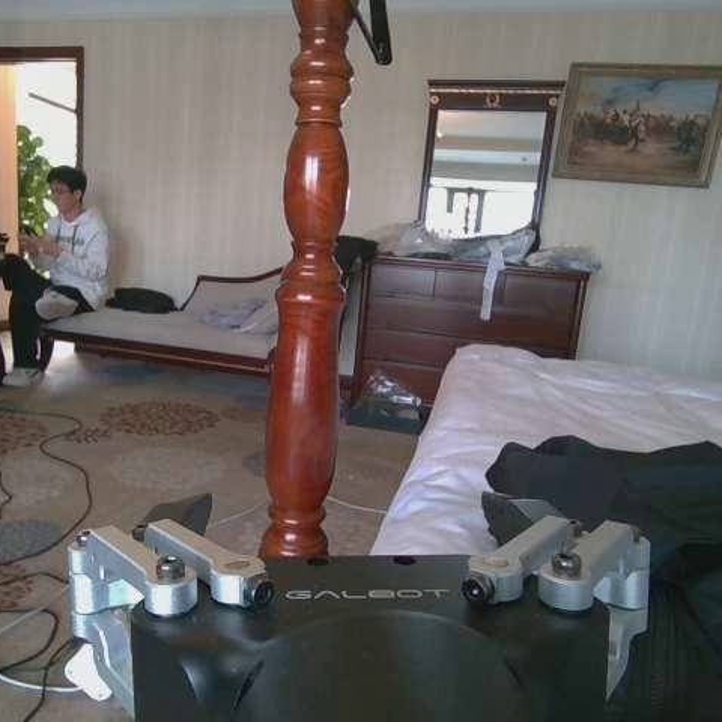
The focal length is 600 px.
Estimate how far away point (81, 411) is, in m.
2.903
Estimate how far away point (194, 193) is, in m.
3.953
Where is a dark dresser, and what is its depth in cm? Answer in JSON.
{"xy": [420, 304], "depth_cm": 323.1}
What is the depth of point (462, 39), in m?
3.393
